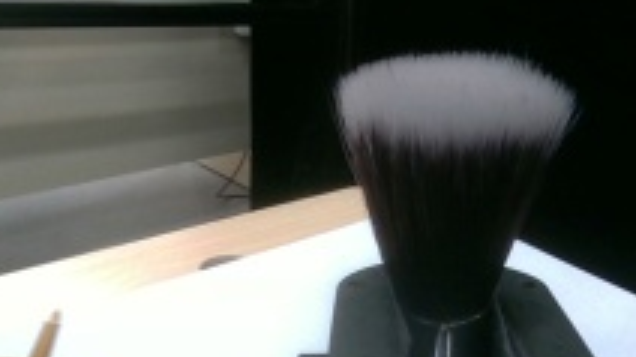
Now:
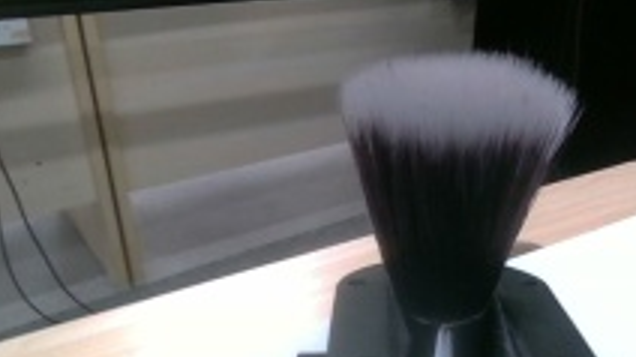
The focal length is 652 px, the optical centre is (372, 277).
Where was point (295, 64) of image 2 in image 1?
[76, 93]
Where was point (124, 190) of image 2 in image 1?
out of view
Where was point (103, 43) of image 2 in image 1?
out of view
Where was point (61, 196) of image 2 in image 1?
out of view
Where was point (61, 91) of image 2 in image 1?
out of view
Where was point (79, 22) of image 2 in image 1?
out of view
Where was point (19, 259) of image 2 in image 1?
out of view
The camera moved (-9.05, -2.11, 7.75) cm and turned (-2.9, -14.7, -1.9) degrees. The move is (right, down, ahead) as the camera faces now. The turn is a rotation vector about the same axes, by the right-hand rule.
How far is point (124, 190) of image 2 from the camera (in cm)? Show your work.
In image 1: out of view, so can't triangulate
Depth ≈ 140.4 cm
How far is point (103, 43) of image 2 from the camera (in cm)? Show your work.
In image 1: out of view, so can't triangulate
Depth ≈ 125.4 cm
